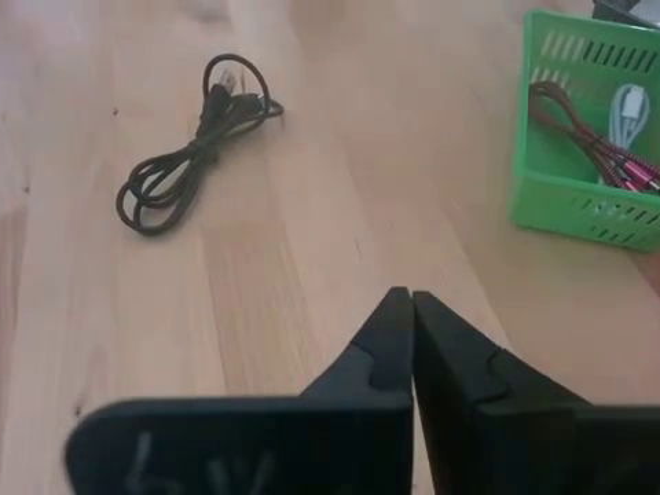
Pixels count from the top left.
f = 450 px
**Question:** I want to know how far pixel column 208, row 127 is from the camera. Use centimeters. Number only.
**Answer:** 29

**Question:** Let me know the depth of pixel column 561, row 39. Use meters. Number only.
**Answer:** 0.28

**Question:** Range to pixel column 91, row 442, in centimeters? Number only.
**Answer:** 4

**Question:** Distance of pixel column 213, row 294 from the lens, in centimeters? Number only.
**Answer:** 24

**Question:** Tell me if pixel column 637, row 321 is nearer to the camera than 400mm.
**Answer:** Yes.

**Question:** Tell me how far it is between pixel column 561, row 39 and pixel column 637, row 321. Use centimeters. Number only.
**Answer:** 19

